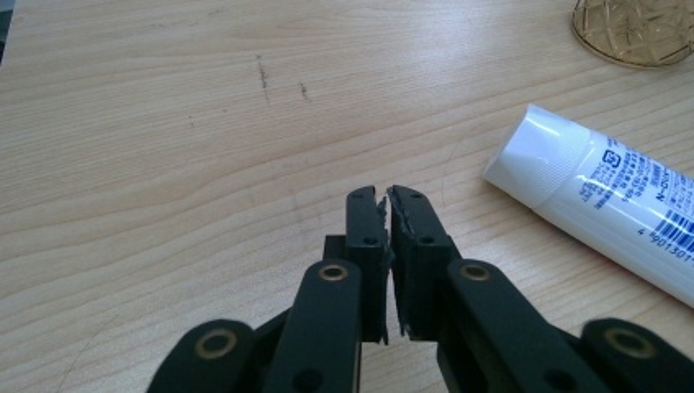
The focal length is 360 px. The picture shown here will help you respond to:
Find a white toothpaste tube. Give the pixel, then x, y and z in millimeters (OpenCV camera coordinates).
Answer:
[604,197], at (93, 0, 128)

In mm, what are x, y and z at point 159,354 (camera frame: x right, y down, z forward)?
(-71, 59, 133)

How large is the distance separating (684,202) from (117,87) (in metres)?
0.273

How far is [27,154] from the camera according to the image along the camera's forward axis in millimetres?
181

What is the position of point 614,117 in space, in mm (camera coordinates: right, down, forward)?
(144, -43, 190)

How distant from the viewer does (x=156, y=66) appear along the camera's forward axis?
21.3 cm

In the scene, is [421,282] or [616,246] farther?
[616,246]

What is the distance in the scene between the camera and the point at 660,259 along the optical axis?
12.8 cm

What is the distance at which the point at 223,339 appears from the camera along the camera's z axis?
5.8cm

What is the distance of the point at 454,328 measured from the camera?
0.071 metres

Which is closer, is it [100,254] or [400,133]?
[100,254]

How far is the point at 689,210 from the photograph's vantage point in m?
0.124

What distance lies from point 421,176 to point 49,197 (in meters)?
0.178

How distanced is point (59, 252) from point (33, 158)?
62mm

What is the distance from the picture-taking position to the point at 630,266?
137 mm

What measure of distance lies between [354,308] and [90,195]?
0.537 ft

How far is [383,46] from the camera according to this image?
0.220 metres

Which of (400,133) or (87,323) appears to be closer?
(87,323)
